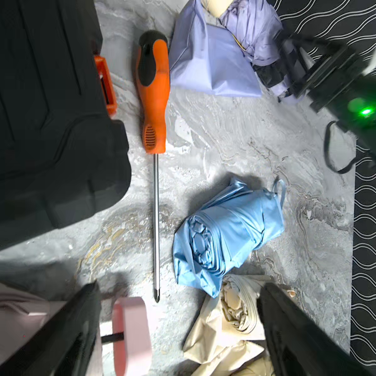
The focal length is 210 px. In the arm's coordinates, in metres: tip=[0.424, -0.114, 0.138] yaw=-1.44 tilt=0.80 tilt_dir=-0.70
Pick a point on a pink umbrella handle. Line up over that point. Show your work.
Pink umbrella handle: at (128, 335)
Where the gripper would land: (99, 240)
Offset right in the image ≈ 0.012 m
Offset up in the image ≈ -0.064 m
Image right, in the arm's axes = (cos(yaw), sin(yaw)) = (cos(-1.44), sin(-1.44)) = (0.130, -0.991)
Image up, in the arm's axes = (-sin(yaw), cos(yaw)) = (0.991, 0.130)
Move = offset right × image right + offset up × image up = 0.012 × (0.130, -0.991) + (-0.064) × (0.991, 0.130) = (-0.062, -0.020) m
Goal = tip + move = (0.424, -0.114) + (-0.062, -0.020) = (0.362, -0.134) m
Length of the move = √((-0.062)² + (-0.020)²) = 0.065 m
Lined up before moving (within 0.02 m)? 0.065 ≥ 0.02, so no
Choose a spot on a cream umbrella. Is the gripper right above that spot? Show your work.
Cream umbrella: at (234, 312)
Where the gripper would land: (99, 240)
Offset right in the image ≈ 0.149 m
Offset up in the image ≈ -0.096 m
Image right, in the arm's axes = (cos(yaw), sin(yaw)) = (cos(-1.44), sin(-1.44)) = (0.130, -0.991)
Image up, in the arm's axes = (-sin(yaw), cos(yaw)) = (0.991, 0.130)
Move = offset right × image right + offset up × image up = 0.149 × (0.130, -0.991) + (-0.096) × (0.991, 0.130) = (-0.076, -0.160) m
Goal = tip + move = (0.424, -0.114) + (-0.076, -0.160) = (0.348, -0.274) m
Length of the move = √((-0.076)² + (-0.160)²) = 0.177 m
Lined up (within 0.02 m)? 0.177 ≥ 0.02, so no
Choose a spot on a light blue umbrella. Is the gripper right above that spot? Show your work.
Light blue umbrella: at (227, 234)
Where the gripper would land: (99, 240)
Offset right in the image ≈ 0.124 m
Offset up in the image ≈ -0.003 m
Image right, in the arm's axes = (cos(yaw), sin(yaw)) = (cos(-1.44), sin(-1.44)) = (0.130, -0.991)
Image up, in the arm's axes = (-sin(yaw), cos(yaw)) = (0.991, 0.130)
Move = offset right × image right + offset up × image up = 0.124 × (0.130, -0.991) + (-0.003) × (0.991, 0.130) = (0.013, -0.123) m
Goal = tip + move = (0.424, -0.114) + (0.013, -0.123) = (0.437, -0.237) m
Length of the move = √(0.013² + (-0.123)²) = 0.124 m
Lined up (within 0.02 m)? 0.124 ≥ 0.02, so no
